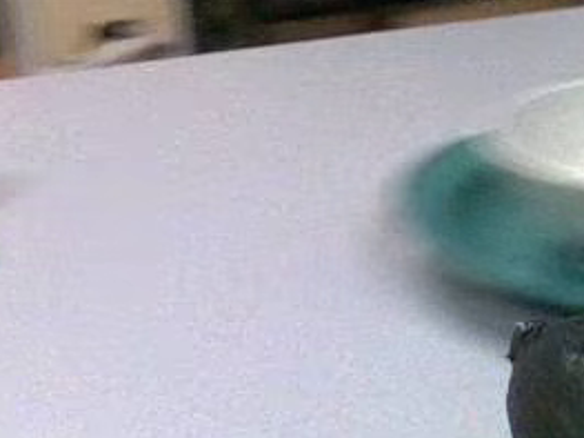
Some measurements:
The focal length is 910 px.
Is it the surface at (516, 421) or the surface at (212, 419) that's farther from the camera?
the surface at (212, 419)
What distance is the surface at (138, 385) from the camera at? I need it in inches. A rough figure will do.
15 inches
How much distance separates the camera from the surface at (203, 423)? I need it in inches. A rough figure will do.
14 inches
How far does the camera sit from the surface at (349, 425)? I need it in inches. A rough figure will do.
14 inches
Quick sanity check: the surface at (354, 374) more than 35 inches out from the camera? Reply YES or NO.
NO
